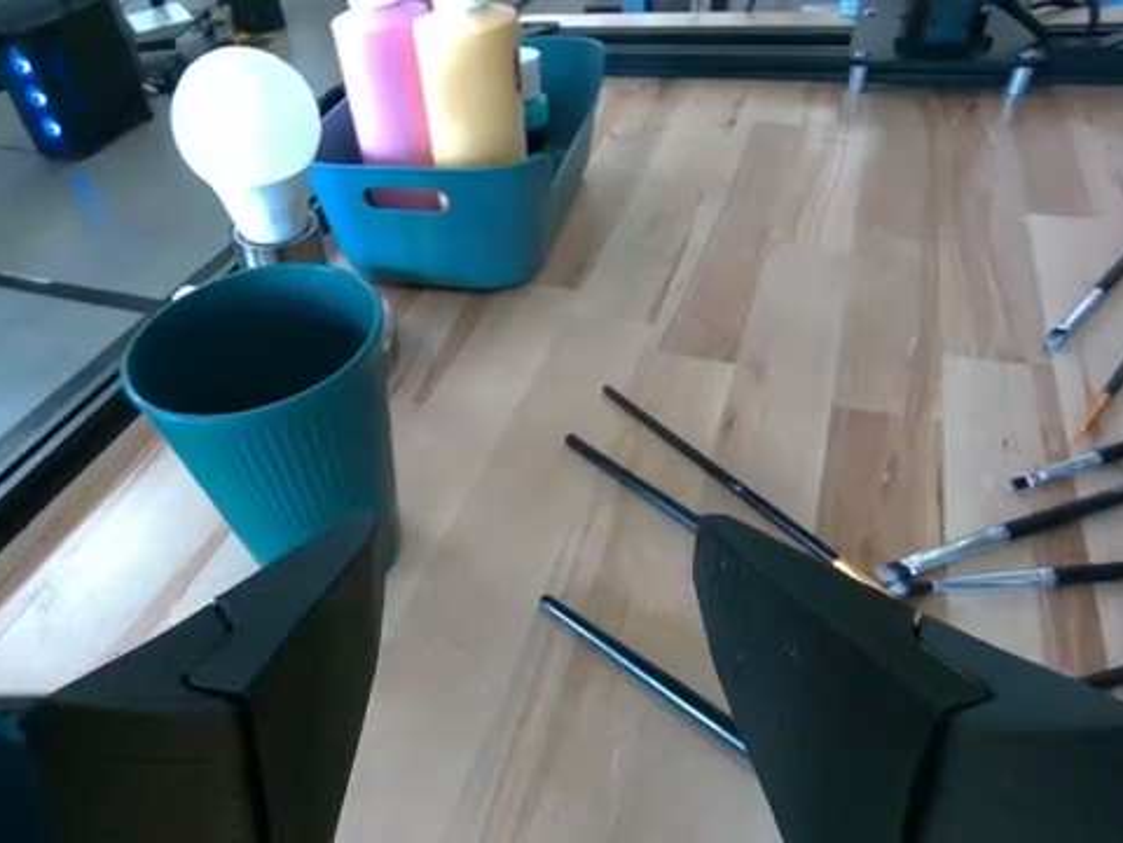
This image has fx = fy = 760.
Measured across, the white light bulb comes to 0.055 m.
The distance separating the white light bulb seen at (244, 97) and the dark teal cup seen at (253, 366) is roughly 0.107 m.
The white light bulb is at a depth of 0.292 m.
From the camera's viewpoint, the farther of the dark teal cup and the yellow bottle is the yellow bottle.
